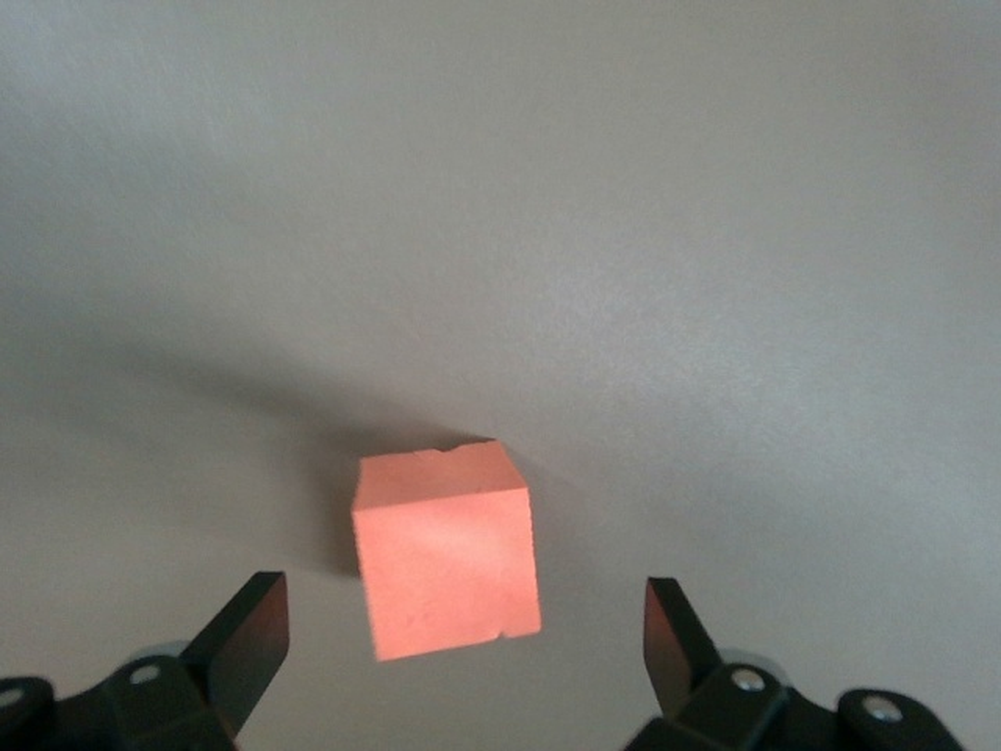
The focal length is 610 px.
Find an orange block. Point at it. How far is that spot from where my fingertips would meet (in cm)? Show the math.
Where the fingertips would meet: at (467, 611), depth ≈ 16.4 cm
Orange block: at (446, 548), depth ≈ 21.1 cm
Ahead = object depth − fingertip depth = 21.1 − 16.4 = 4.7 cm
Right of the fingertips ≈ -1.0 cm
Down from the fingertips ≈ -0.4 cm
Distance = √(ahead² + right² + down²) = √(4.7² + (-1.0)² + (-0.4)²) = 4.8 cm
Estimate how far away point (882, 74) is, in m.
0.267
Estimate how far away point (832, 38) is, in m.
0.261
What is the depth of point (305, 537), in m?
0.263
